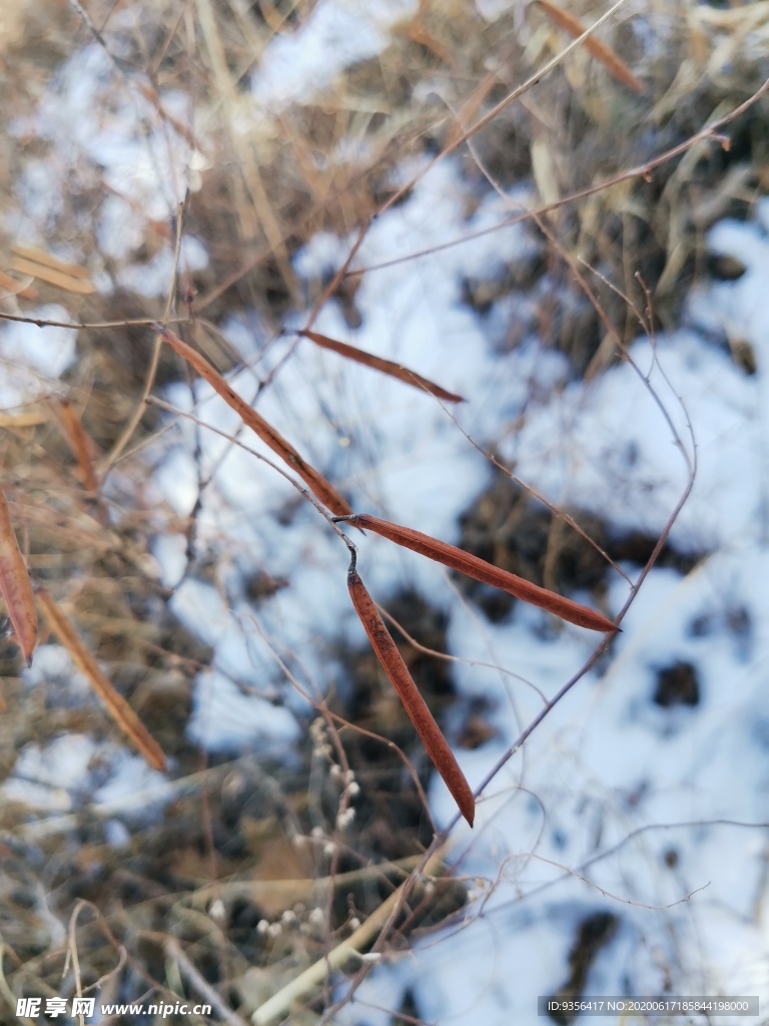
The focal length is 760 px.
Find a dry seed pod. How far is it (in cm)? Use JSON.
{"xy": [485, 572], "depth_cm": 11.1}
